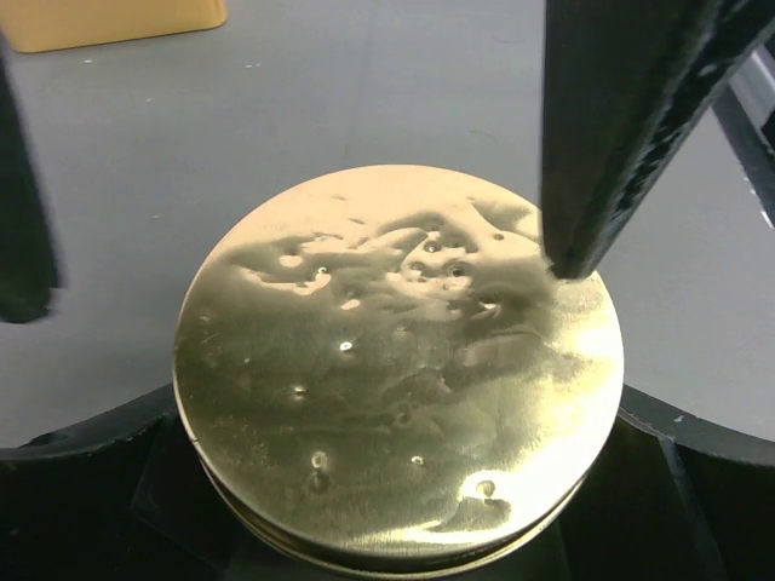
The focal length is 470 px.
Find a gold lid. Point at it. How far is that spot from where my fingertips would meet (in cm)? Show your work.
Where the fingertips would meet: pixel (396, 352), depth ≈ 14.9 cm
Gold lid: pixel (396, 390), depth ≈ 7.9 cm
Forward = object depth - fingertip depth = 7.9 - 14.9 = -7.0 cm
Right of the fingertips ≈ 0.0 cm
Down from the fingertips ≈ -0.3 cm
Total distance = √(forward² + right² + down²) = √((-7.0)² + 0.0² + (-0.3)²) = 7.0 cm
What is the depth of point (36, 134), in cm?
21.1
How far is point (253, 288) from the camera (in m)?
0.090
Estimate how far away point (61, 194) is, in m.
0.192
